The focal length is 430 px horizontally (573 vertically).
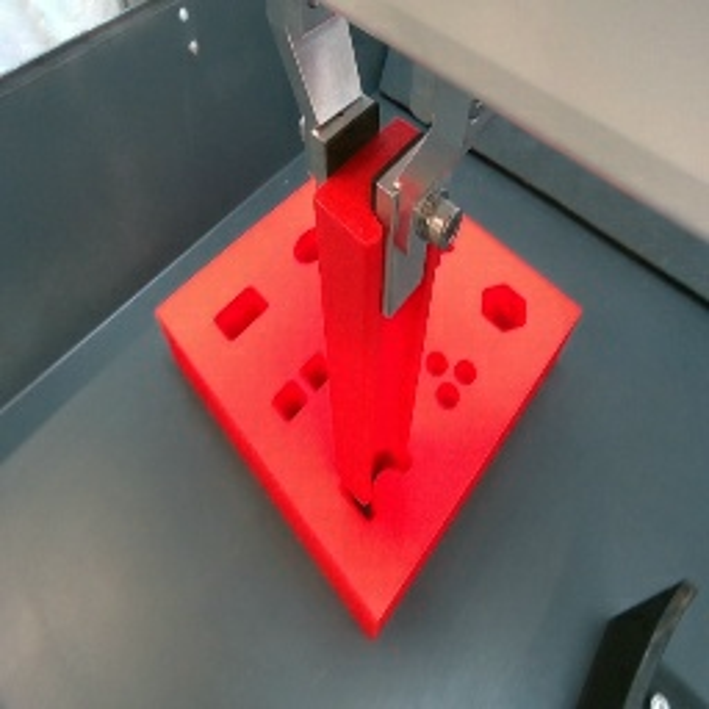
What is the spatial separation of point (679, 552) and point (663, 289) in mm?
189

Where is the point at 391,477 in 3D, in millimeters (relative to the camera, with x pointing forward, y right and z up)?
(261, 27, -56)

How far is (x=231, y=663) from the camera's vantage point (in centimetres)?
26.2

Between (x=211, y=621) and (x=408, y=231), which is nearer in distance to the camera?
(x=408, y=231)

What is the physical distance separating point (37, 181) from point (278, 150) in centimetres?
22.1

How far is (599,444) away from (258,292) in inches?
10.73

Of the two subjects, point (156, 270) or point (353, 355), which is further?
point (156, 270)

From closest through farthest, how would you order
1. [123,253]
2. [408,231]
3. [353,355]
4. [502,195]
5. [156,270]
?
[408,231], [353,355], [123,253], [156,270], [502,195]

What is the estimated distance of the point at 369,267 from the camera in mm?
129

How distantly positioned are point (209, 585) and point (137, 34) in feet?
1.035

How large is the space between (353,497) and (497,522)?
0.112 m

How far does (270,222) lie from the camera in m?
0.359

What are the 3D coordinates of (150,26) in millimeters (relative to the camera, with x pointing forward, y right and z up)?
(340, -156, 196)

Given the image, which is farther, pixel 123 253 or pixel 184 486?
pixel 123 253

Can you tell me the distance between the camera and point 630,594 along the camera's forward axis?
0.917 feet

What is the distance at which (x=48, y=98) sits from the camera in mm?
306

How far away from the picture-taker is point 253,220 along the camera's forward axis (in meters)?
0.434

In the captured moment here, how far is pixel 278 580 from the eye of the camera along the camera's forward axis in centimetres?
28.3

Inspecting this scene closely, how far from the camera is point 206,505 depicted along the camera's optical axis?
1.001 feet

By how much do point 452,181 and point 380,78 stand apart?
0.504 ft

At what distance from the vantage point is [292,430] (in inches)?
10.86

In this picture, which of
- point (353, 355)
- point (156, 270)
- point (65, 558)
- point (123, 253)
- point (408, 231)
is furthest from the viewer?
point (156, 270)

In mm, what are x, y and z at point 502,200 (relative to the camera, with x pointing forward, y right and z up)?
(446, 162, 119)
